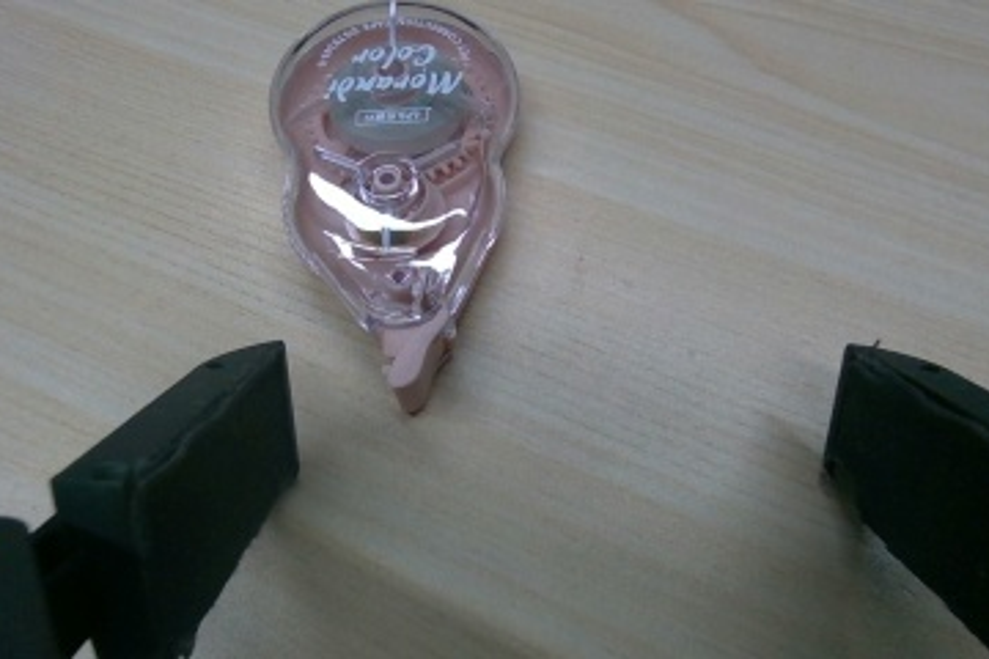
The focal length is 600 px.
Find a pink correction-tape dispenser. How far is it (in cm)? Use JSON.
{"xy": [394, 97], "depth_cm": 12.2}
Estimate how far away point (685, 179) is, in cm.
13.2
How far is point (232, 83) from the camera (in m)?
0.145
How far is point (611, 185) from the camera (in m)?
0.131
